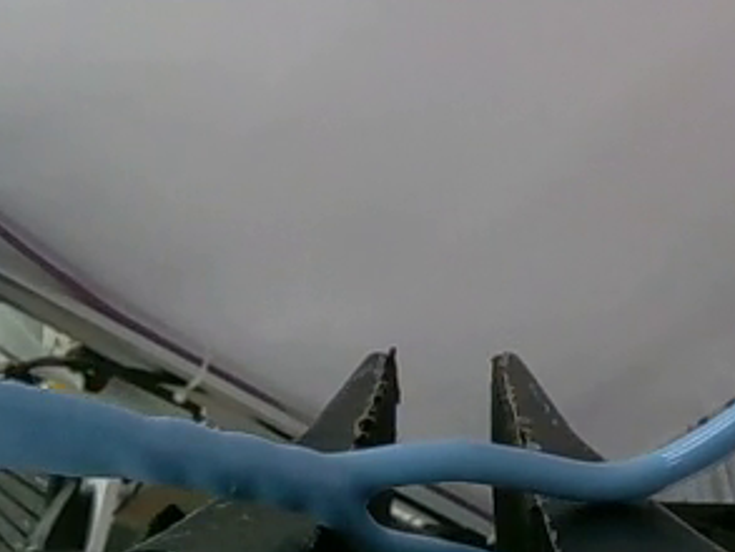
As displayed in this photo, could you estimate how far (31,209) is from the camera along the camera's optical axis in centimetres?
72.5

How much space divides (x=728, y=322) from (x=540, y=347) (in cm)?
14.6

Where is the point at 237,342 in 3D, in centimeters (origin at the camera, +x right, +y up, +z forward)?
(-10.1, -5.2, 79.7)

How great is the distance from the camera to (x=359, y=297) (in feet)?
2.463

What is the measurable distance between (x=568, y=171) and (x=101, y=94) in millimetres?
311

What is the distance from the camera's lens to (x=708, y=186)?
0.652 m

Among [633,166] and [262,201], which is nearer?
[633,166]

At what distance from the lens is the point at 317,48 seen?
0.613 metres

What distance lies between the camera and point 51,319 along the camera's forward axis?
75.8cm

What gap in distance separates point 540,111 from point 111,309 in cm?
36.5

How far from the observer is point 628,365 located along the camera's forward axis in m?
0.772

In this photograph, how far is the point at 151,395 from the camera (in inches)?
31.30

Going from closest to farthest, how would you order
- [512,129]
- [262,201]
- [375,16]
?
[375,16], [512,129], [262,201]

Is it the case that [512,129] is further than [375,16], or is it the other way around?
[512,129]

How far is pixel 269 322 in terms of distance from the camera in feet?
2.554

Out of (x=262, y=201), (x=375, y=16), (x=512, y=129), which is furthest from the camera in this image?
(x=262, y=201)

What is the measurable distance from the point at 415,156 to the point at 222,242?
0.162 meters

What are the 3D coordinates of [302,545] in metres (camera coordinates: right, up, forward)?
(-0.005, -0.022, 0.081)

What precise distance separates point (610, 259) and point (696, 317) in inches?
3.57

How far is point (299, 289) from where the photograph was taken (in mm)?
753

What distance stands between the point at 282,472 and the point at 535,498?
2.5 cm

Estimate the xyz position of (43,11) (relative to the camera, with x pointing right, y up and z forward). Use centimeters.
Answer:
(-19.7, 16.3, 61.6)
